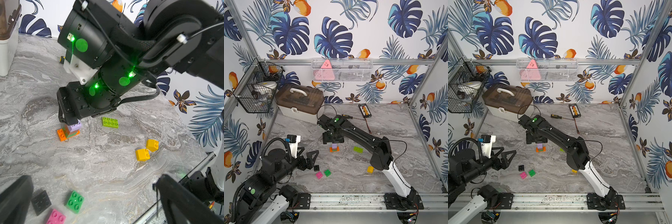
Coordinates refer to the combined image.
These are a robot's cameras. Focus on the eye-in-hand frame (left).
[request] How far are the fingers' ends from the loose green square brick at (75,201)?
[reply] Approx. 26.9 centimetres
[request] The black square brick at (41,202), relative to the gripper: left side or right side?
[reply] Left
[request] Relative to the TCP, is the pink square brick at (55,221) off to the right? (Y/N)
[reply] N
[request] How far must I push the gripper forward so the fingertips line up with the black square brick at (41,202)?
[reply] Approx. 10.6 centimetres
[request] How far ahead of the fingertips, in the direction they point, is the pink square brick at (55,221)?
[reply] Approx. 8.6 centimetres
